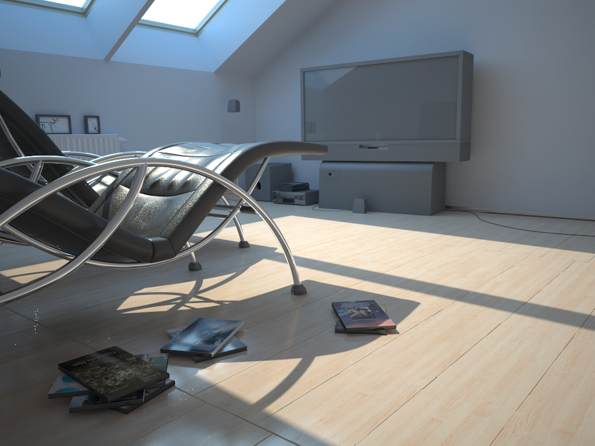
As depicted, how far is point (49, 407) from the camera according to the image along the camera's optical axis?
4.68 feet

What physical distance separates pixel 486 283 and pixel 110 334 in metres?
1.75

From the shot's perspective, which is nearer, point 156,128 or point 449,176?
point 449,176

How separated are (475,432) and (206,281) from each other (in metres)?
1.68

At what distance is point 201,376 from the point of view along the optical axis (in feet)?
5.23

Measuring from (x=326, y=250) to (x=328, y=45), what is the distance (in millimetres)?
3209

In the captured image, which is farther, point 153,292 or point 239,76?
point 239,76

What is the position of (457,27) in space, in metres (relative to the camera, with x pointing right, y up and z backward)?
(1.49, 1.82, -4.81)

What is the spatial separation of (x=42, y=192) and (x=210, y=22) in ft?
16.3

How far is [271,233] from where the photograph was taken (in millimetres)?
3988

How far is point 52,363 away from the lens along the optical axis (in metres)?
1.71

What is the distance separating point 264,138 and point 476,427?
557cm

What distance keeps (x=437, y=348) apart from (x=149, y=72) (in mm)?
4548

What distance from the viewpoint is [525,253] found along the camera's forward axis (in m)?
3.17

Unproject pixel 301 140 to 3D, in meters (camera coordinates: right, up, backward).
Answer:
(0.05, 0.87, -5.46)

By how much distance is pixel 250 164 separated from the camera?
2.16 m

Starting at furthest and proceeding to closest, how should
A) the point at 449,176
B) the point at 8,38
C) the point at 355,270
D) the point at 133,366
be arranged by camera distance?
the point at 449,176 > the point at 8,38 > the point at 355,270 > the point at 133,366

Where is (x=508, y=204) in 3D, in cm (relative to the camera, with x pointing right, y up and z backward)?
(194, 17, -473)

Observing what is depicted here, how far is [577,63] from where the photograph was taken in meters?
4.23

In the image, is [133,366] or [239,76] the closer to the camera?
[133,366]

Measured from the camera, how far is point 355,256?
10.4ft

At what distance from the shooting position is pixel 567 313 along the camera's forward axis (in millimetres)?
2093

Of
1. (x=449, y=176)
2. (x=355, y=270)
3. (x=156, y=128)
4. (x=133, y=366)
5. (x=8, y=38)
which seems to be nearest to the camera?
(x=133, y=366)
